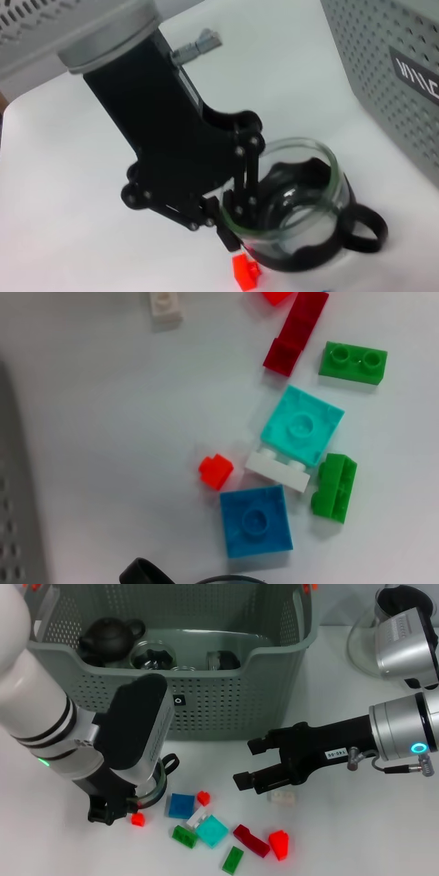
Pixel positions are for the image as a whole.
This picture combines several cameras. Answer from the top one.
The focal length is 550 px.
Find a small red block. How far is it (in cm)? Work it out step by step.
Location: (245, 271)
Opposite edges: (234, 277), (258, 265)
Apparent size = √((258 - 234)² + (277 - 265)²) = 27 px
True size ≈ 1.7 cm
Distance from the camera = focal length × true size / apparent size = 550 × 1.7 / 27 = 34.6 cm
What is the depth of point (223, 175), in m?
0.29
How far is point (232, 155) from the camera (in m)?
0.29
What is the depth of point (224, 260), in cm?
36.5
